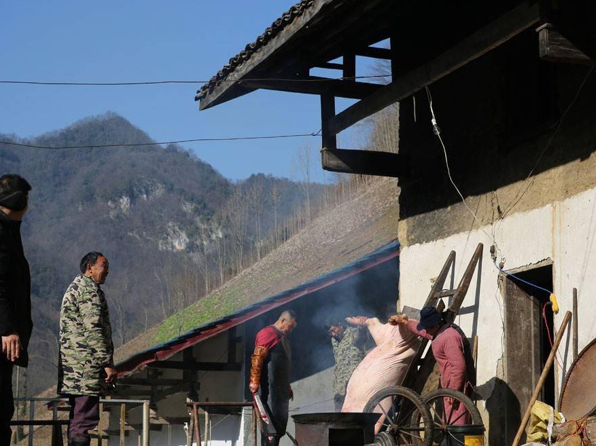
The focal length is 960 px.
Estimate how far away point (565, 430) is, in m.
7.543
